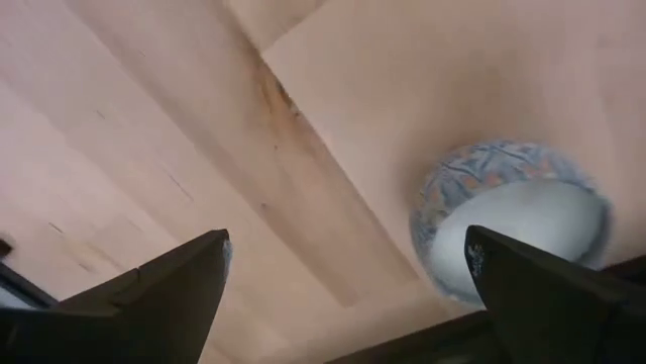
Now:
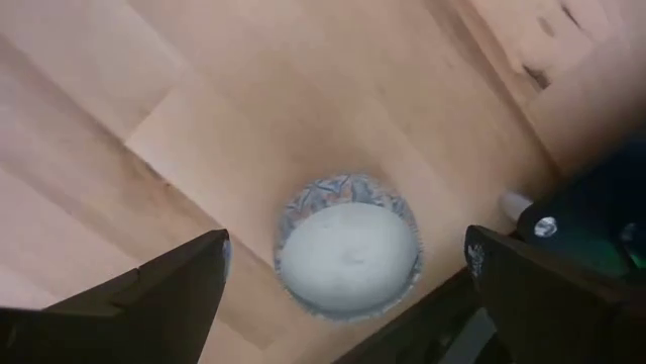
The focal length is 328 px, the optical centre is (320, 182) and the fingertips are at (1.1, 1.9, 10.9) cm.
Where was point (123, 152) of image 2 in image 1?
[257, 65]
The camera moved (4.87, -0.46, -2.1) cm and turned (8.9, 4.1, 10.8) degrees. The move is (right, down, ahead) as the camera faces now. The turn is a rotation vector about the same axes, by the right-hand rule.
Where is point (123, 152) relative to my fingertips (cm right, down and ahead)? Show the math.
Same point in image 1: (257, 65)
Lens distortion: small
With the camera's turn undone = (257, 65) rotated by (-8.9, -4.1, -10.8) degrees = (220, 134)
Shift in x = 220 - 123 = 97 px
Pixels from centre = 220 - 320 = -100 px
Depth = (focal length · move right - pixels from centre · move ahead) / shift = (328 · 4.87 - (-100) · (-2.1)) / 97 = (1597.36 - 210) / 97 = 1387.36 / 97 = 14.3 cm
Right of the camera = (x - centre x) · depth / focal length = (123 - 320) · 14.3 / 328 = -8.6 cm
Down from the camera = (y - centre y) · depth / focal length = (152 - 182) · 14.3 / 328 = -1.3 cm
From the fingertips = (right, down, depth) - fingertips = (-8.6, -1.3, 14.3) - (1.1, 1.9, 10.9) = (-9.7, -3.2, 3.4) cm
Is that point where the fingertips would close? no
